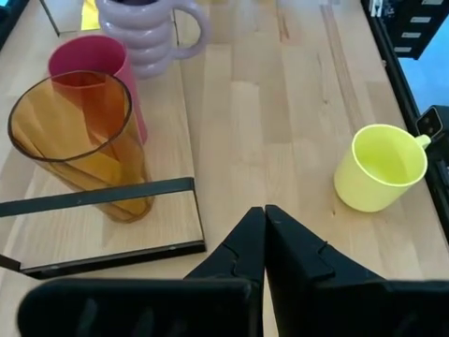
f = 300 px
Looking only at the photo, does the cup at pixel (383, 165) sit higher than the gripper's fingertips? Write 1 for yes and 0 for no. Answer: 1
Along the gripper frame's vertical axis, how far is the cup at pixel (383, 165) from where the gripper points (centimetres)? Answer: down: 7.4
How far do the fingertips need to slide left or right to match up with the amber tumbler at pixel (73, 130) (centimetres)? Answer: left: 15.4
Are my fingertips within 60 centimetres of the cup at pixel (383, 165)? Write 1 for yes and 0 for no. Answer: 1
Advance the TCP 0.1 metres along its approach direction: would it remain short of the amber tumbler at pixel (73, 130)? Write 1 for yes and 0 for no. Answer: 1
